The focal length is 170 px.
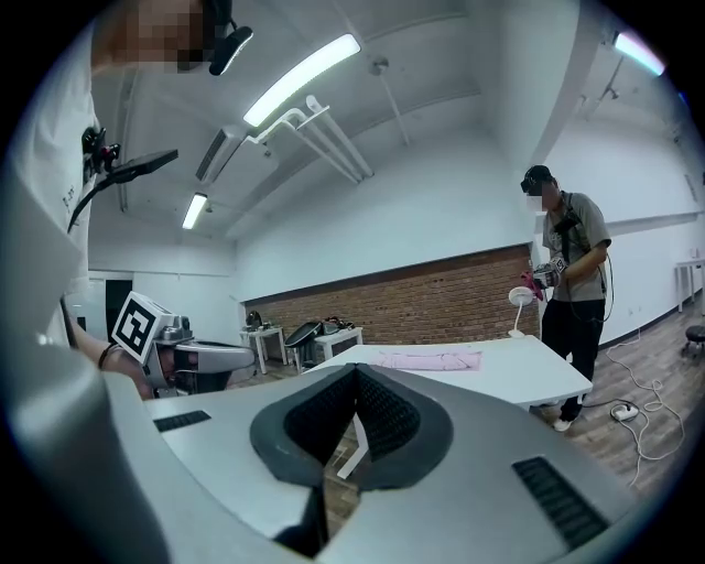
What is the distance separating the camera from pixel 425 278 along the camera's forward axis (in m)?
1.854

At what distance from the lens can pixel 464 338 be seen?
5.345 ft

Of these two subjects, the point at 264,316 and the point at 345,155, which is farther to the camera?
the point at 264,316

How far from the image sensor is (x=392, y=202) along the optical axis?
1912mm

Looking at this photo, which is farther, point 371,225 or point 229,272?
point 229,272

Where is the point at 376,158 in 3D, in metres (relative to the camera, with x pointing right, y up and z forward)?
(0.285, 1.804, 2.004)

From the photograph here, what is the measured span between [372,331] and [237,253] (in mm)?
4031

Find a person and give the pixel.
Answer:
(572,296)

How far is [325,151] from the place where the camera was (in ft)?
5.550

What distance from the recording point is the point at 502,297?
1.441 m

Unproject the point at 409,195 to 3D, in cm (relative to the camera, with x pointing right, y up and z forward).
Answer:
(63.9, 108.8, 180.9)

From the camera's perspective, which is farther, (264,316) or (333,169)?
(264,316)

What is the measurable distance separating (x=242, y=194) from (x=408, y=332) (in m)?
2.962

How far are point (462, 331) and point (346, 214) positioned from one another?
2.085 m

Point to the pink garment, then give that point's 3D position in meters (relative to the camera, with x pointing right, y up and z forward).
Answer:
(431, 358), at (0.336, -0.324, 0.674)

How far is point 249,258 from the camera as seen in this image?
348.8cm

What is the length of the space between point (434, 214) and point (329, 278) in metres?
1.580

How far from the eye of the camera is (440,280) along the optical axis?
1.775 m

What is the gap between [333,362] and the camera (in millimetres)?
925
